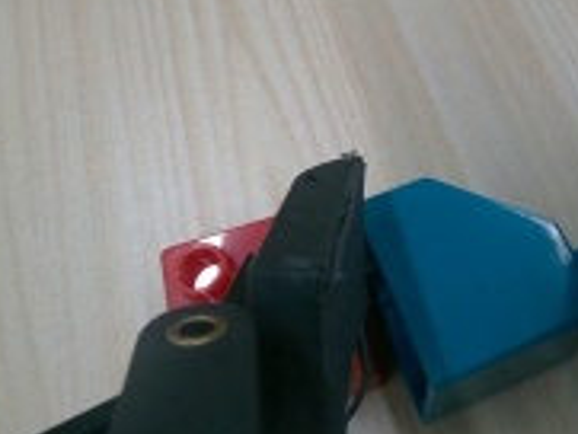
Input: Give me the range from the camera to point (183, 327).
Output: 7.4 centimeters.
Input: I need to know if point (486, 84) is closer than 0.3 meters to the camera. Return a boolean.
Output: True
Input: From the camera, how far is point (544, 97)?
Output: 14.7 centimeters.
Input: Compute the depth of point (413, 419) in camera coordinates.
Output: 12.7 centimeters.
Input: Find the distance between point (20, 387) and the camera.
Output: 14.7 centimeters.
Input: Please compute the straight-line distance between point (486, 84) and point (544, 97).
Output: 1.3 centimeters.
